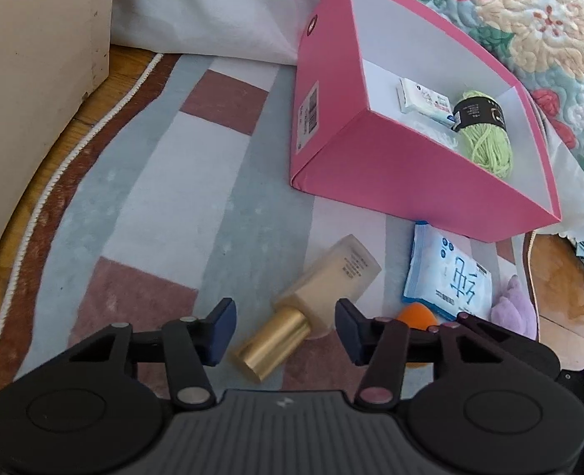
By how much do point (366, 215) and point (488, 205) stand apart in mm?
109

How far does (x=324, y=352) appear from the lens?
0.190 m

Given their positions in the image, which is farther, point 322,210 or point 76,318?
point 322,210

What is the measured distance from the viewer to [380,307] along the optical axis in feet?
0.732

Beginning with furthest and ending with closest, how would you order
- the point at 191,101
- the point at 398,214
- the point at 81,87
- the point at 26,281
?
the point at 398,214
the point at 191,101
the point at 81,87
the point at 26,281

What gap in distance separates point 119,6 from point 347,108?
8.75 inches

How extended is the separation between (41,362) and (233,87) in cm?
25.8

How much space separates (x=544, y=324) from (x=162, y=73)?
0.592 meters

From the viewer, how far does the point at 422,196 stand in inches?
8.88

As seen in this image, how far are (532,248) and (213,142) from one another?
512 mm

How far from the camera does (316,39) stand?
0.762 ft

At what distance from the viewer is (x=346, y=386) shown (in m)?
0.186

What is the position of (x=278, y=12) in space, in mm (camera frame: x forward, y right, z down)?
(243, -11, -214)

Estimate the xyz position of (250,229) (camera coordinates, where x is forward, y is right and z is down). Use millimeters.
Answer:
(204, -27, -5)

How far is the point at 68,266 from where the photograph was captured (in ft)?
0.471

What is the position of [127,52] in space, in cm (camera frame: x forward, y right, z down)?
(22.5, -15.3, -17.2)

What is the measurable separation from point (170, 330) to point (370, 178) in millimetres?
164

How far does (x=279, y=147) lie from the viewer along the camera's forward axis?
246 mm

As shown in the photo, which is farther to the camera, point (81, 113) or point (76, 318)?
point (81, 113)

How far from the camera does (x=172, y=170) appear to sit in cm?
19.8

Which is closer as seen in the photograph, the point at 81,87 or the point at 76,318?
the point at 76,318

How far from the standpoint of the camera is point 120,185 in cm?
17.7

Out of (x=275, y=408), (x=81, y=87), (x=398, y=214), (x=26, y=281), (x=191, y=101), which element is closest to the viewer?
(x=275, y=408)
